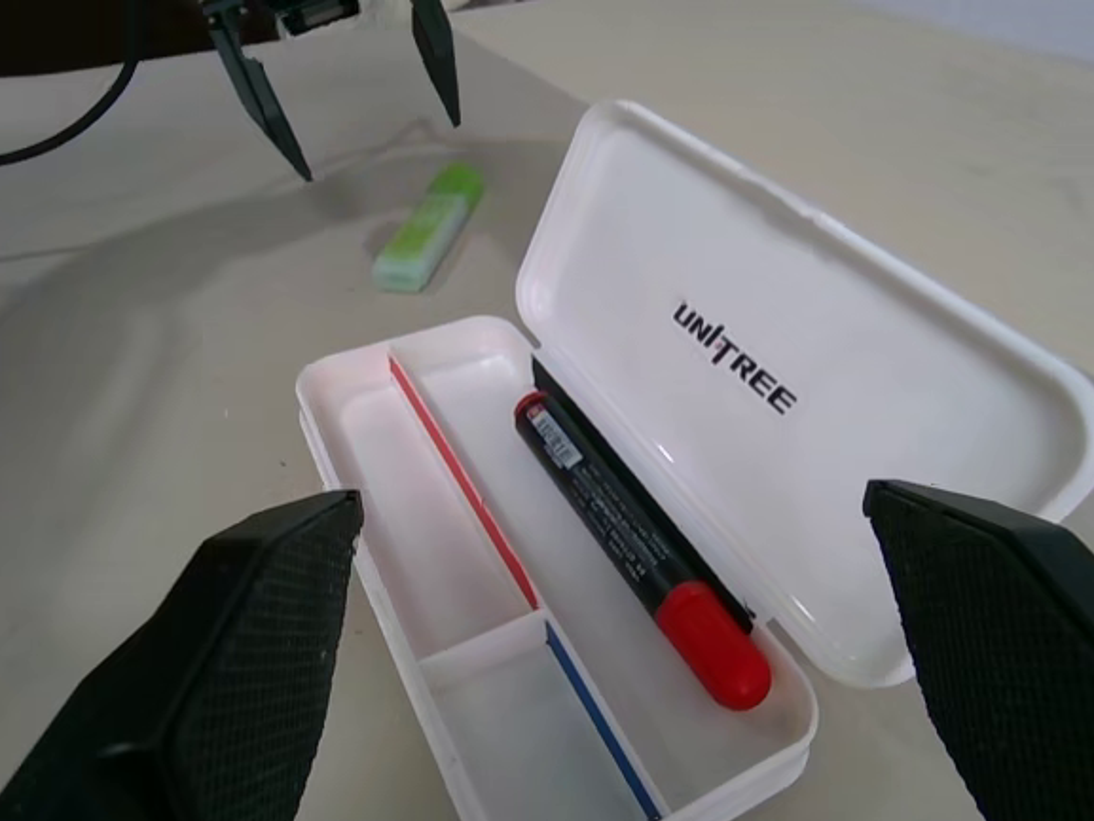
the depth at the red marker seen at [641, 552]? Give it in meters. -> Approx. 0.217 m.
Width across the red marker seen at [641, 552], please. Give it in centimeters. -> Approx. 1.6 cm.
